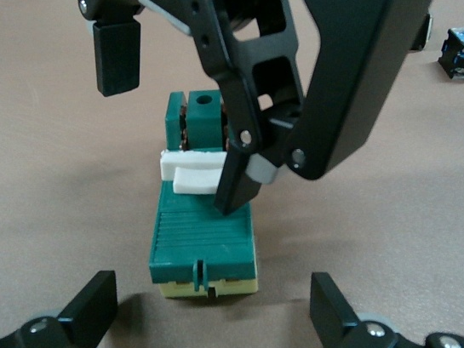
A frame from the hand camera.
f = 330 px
lateral and vertical gripper move to the white handle at [191, 172]:
0.8 cm to the left and 6.1 cm up
